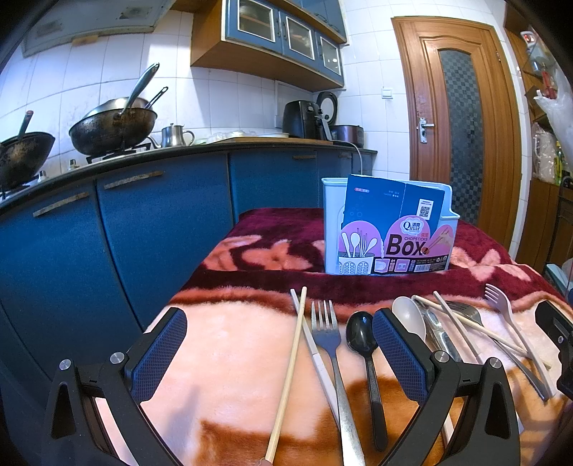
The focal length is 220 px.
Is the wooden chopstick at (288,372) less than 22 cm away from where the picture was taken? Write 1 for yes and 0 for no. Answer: 1
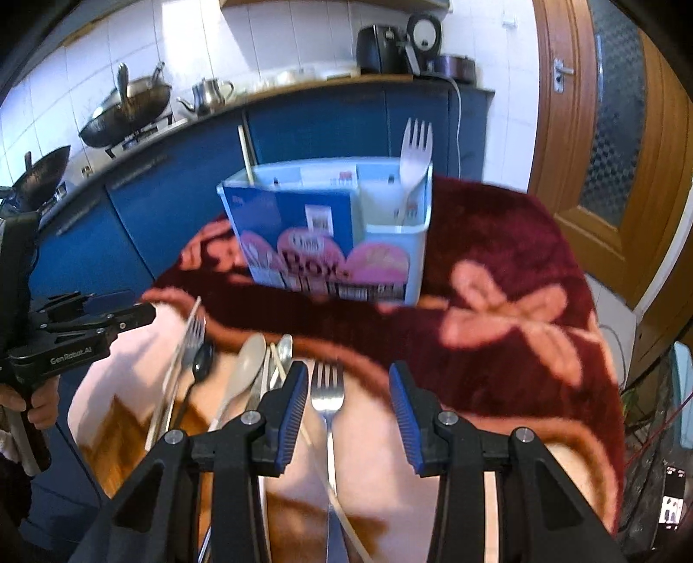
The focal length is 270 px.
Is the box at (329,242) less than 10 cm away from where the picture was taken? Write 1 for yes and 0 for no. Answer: 0
